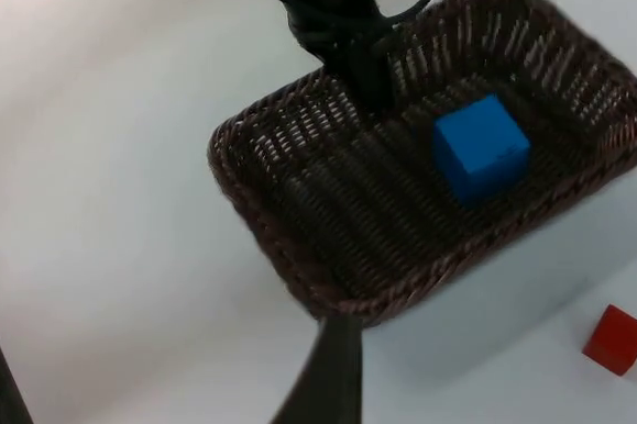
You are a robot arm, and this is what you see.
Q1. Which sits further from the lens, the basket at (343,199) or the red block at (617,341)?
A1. the basket

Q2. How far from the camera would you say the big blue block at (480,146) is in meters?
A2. about 0.473 m

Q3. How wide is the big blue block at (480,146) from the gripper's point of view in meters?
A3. about 0.067 m

